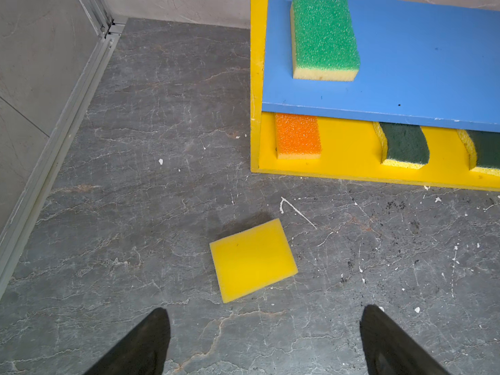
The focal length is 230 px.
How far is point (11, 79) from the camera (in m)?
0.355
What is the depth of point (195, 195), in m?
0.349
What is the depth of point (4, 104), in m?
0.348
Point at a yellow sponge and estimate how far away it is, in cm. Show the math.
Location: (253, 259)
Edges: (216, 273), (289, 247)
Size in pixels = sqrt((289 - 216)**2 + (273 - 247)**2) = 77 px
Actual size ~ 9.7 cm
Distance from the camera = focal length * actual size / size in pixels = 230 * 9.7 / 77 = 29.0 cm
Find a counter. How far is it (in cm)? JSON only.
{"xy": [117, 211], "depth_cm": 33.2}
